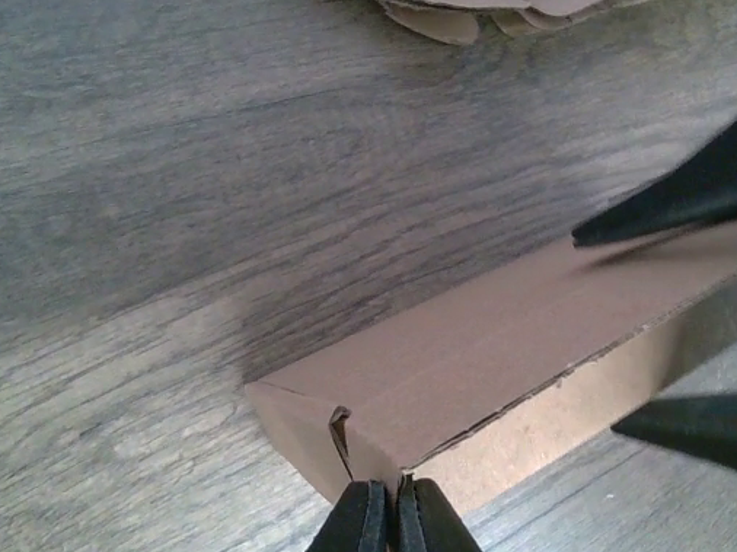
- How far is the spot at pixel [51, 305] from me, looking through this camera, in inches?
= 8.7
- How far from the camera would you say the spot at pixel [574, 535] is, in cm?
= 26.2
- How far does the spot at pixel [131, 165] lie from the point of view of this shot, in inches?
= 9.4
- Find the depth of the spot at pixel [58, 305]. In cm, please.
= 22.0
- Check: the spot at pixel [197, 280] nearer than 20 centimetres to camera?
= No
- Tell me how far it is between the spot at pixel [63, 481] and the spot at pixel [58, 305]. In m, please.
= 0.066
